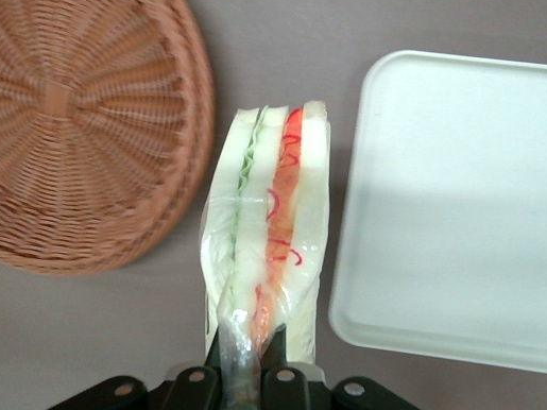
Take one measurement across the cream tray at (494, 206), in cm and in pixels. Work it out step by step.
Actual span ≈ 27.1 cm
Opposite edges: (473, 361), (504, 60)
Apparent span = √((504 − 473)² + (361 − 60)²) = 303 px
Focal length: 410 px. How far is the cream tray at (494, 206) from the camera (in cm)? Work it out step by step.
Depth = focal length × actual span ÷ apparent span = 410 × 27.1 ÷ 303 = 36.7 cm
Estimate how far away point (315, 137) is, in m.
0.191
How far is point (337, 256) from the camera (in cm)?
38.3
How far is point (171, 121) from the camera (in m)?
0.352
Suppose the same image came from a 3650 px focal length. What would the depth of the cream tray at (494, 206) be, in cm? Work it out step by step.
Depth = focal length × actual span ÷ apparent span = 3650 × 27.1 ÷ 303 = 326.5 cm
